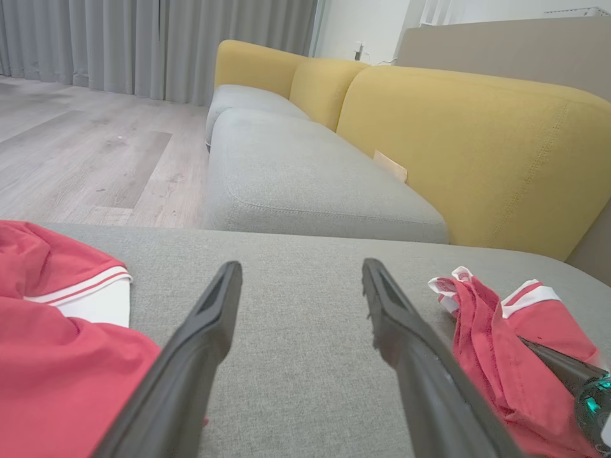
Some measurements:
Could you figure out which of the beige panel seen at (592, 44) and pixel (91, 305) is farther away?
beige panel seen at (592, 44)
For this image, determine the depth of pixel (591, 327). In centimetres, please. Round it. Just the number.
38
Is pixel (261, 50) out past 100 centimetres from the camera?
Yes
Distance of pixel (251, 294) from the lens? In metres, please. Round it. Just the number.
0.29
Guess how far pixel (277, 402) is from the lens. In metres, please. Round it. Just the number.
0.20
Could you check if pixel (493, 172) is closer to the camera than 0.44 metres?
No
